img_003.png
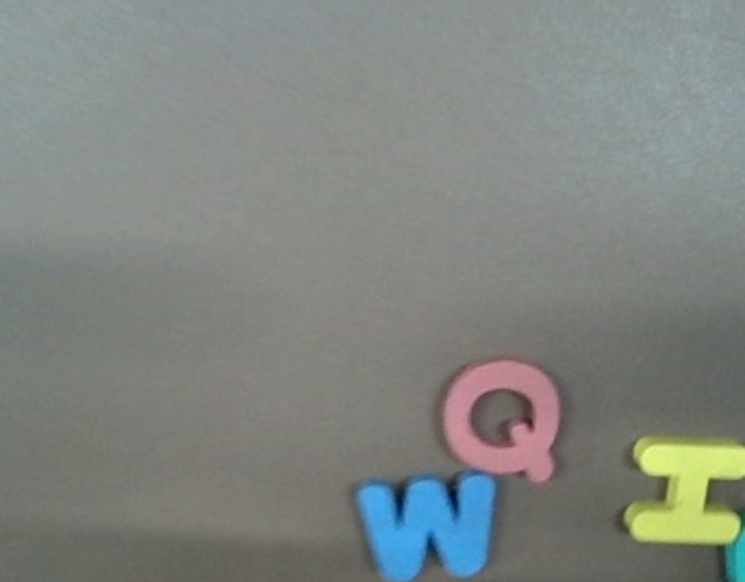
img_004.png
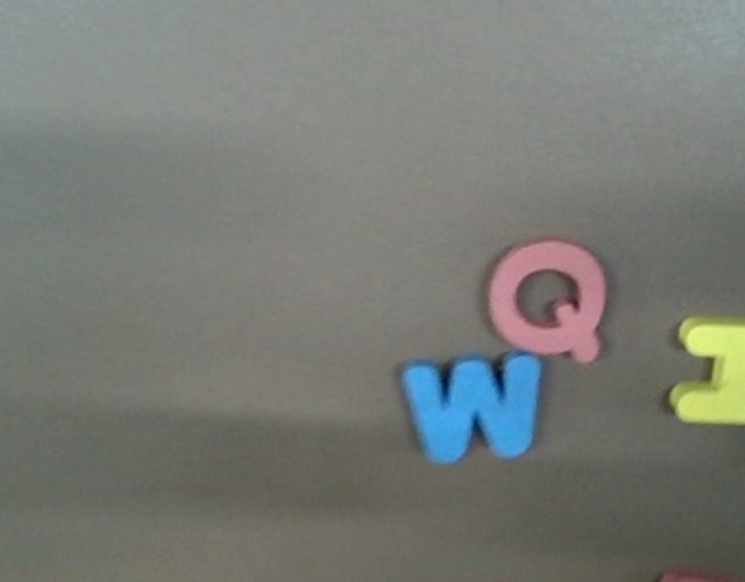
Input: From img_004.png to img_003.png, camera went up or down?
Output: up
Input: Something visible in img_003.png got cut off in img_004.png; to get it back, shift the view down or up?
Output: up
